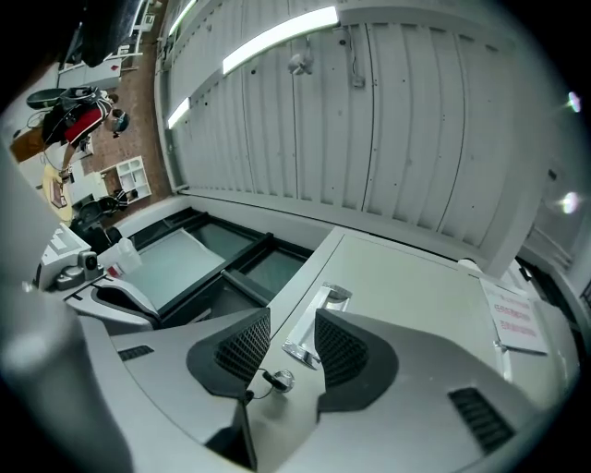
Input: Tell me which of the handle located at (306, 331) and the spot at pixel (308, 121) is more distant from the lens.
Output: The spot at pixel (308, 121)
